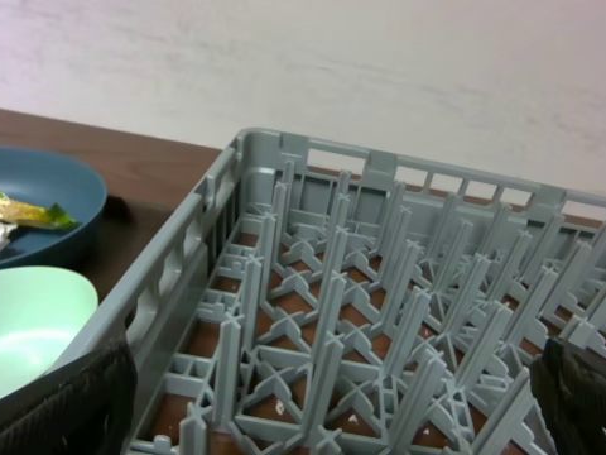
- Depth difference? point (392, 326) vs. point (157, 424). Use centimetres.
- About 8.2 cm.
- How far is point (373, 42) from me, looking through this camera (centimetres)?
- About 50.8 cm.
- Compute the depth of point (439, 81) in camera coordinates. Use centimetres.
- About 52.1 cm.
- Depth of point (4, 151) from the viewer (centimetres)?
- About 40.2 cm.
